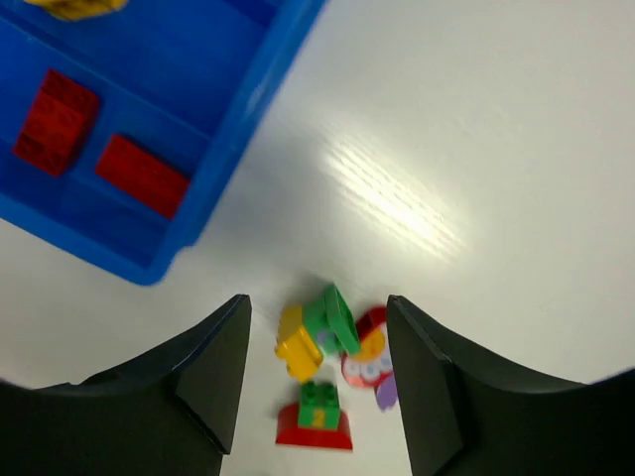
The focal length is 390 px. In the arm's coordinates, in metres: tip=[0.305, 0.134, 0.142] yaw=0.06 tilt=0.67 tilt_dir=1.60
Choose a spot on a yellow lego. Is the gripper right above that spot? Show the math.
Yellow lego: at (296, 347)
Going straight down, the gripper lands at: (312, 233)
Error right in the image ≈ -0.012 m
Error up in the image ≈ -0.068 m
Image right, in the arm's axes = (cos(yaw), sin(yaw)) = (cos(0.06), sin(0.06)) = (0.998, 0.060)
Image up, in the arm's axes = (-sin(yaw), cos(yaw)) = (-0.060, 0.998)
Move = error right × image right + error up × image up = -0.012 × (0.998, 0.060) + (-0.068) × (-0.060, 0.998) = (-0.008, -0.069) m
New position = tip + move = (0.305, 0.134) + (-0.008, -0.069) = (0.297, 0.065) m
Distance to move = √((-0.008)² + (-0.069)²) = 0.069 m
Lined up (within 0.02 m)? 0.069 ≥ 0.02, so no
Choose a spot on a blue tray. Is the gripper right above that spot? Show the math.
Blue tray: at (184, 74)
Going straight down, the gripper lands at: (312, 233)
Error right in the image ≈ -0.089 m
Error up in the image ≈ 0.115 m
Image right, in the arm's axes = (cos(yaw), sin(yaw)) = (cos(0.06), sin(0.06)) = (0.998, 0.060)
Image up, in the arm's axes = (-sin(yaw), cos(yaw)) = (-0.060, 0.998)
Move = error right × image right + error up × image up = -0.089 × (0.998, 0.060) + 0.115 × (-0.060, 0.998) = (-0.096, 0.109) m
New position = tip + move = (0.305, 0.134) + (-0.096, 0.109) = (0.209, 0.243) m
Distance to move = √((-0.096)² + 0.109²) = 0.145 m
Lined up (within 0.02 m)? 0.145 ≥ 0.02, so no
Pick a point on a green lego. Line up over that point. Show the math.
Green lego: at (318, 414)
Going straight down, the gripper lands at: (312, 233)
Error right in the image ≈ 0.004 m
Error up in the image ≈ -0.139 m
Image right, in the arm's axes = (cos(yaw), sin(yaw)) = (cos(0.06), sin(0.06)) = (0.998, 0.060)
Image up, in the arm's axes = (-sin(yaw), cos(yaw)) = (-0.060, 0.998)
Move = error right × image right + error up × image up = 0.004 × (0.998, 0.060) + (-0.139) × (-0.060, 0.998) = (0.012, -0.138) m
New position = tip + move = (0.305, 0.134) + (0.012, -0.138) = (0.317, -0.004) m
Distance to move = √(0.012² + (-0.138)²) = 0.139 m
Lined up already (within 0.02 m)? 0.139 ≥ 0.02, so no
